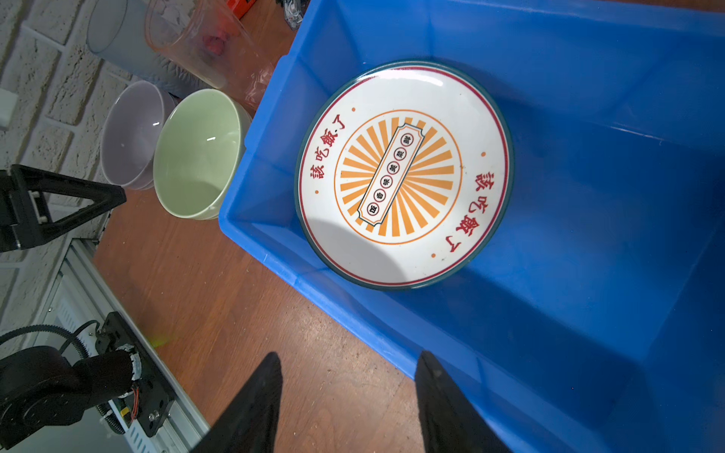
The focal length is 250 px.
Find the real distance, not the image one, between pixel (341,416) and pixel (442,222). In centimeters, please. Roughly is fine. about 23 cm
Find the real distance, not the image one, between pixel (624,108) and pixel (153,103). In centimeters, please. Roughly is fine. about 58 cm
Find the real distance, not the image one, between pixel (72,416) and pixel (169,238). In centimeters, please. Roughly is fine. about 24 cm
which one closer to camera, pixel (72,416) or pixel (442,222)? pixel (442,222)
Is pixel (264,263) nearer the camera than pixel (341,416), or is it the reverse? pixel (264,263)
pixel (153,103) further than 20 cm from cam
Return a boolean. true
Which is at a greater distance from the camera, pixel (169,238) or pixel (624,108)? pixel (169,238)
